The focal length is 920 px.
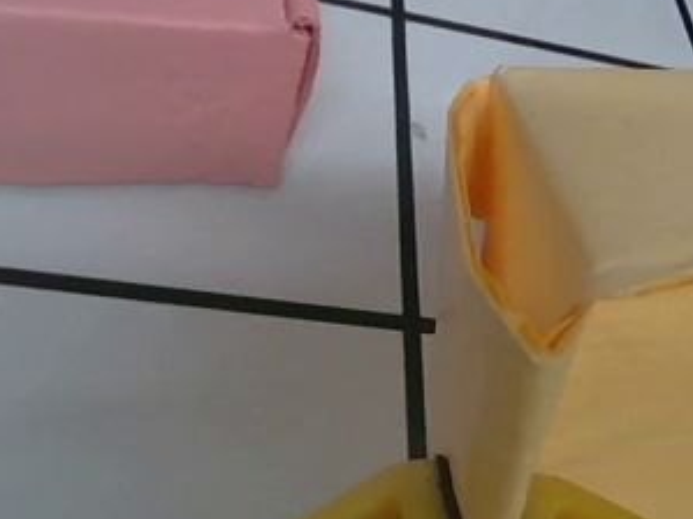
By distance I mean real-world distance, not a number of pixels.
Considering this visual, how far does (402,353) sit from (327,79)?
0.078 metres

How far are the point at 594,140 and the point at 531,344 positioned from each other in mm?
23

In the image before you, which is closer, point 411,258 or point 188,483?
point 188,483

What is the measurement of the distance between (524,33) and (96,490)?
0.561 feet

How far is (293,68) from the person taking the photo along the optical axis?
7.01 inches

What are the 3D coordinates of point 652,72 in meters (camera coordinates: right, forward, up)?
(0.032, 0.092, 0.019)

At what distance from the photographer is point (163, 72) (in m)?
0.173

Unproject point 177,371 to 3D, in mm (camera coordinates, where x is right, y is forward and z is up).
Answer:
(-30, 174, -20)

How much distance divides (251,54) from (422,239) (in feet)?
0.190

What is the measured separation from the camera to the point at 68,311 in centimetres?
17.6

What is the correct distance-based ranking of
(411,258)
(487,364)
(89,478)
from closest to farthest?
1. (487,364)
2. (89,478)
3. (411,258)

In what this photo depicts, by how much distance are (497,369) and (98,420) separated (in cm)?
11.2

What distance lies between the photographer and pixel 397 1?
25.4 centimetres

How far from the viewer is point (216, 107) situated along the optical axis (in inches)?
7.18

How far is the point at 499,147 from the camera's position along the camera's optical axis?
8.6 cm

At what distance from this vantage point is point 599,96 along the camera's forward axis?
8.7cm

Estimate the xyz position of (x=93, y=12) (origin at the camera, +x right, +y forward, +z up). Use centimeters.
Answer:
(-4.4, 16.3, 4.3)

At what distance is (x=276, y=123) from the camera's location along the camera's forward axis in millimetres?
189

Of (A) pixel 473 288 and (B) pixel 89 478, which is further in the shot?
(B) pixel 89 478

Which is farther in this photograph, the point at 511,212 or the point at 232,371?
the point at 232,371

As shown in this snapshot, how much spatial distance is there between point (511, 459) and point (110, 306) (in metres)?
0.122

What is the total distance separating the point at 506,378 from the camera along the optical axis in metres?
0.068

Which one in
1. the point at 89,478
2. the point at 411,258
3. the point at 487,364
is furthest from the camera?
the point at 411,258
